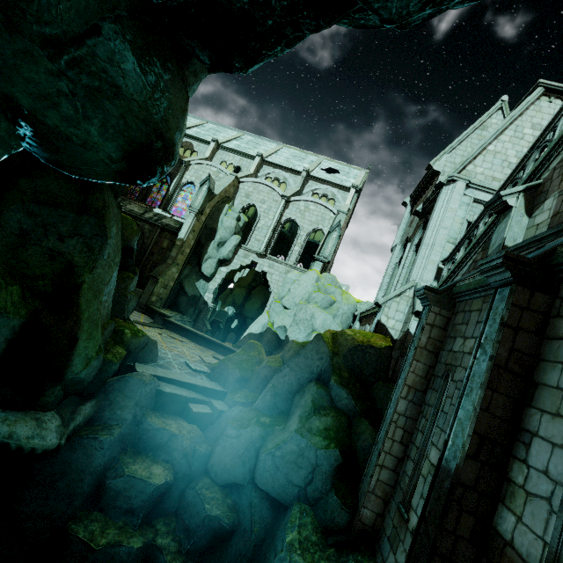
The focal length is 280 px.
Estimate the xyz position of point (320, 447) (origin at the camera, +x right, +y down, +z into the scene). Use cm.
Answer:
(105, 445, 755)

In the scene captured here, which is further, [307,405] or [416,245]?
[416,245]

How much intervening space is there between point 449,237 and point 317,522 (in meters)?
11.8

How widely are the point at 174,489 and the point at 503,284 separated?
32.6ft

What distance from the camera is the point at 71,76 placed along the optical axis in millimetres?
4555

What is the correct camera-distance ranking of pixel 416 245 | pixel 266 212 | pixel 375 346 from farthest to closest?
1. pixel 266 212
2. pixel 416 245
3. pixel 375 346

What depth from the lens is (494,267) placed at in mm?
4539

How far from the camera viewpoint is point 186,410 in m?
9.99

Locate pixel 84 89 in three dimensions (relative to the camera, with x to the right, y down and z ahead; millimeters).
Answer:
(-3356, -3281, 4805)

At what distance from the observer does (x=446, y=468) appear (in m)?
4.22

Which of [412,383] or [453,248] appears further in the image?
[453,248]

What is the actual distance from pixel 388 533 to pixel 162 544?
5.67 meters

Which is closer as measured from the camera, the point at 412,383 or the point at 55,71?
the point at 55,71

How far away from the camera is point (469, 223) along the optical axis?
1284cm

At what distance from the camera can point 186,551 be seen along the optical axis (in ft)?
23.7

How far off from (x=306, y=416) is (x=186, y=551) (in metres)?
4.46

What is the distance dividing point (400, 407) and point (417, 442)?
2.58 ft

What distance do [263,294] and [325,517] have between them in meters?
34.3

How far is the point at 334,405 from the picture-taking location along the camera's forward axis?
8.77 meters

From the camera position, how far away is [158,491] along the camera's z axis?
778 centimetres

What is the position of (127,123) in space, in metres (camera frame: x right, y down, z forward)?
(-3.09, -3.18, 5.67)

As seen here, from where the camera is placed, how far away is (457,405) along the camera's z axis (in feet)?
14.8

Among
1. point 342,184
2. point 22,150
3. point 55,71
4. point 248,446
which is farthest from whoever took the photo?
point 342,184
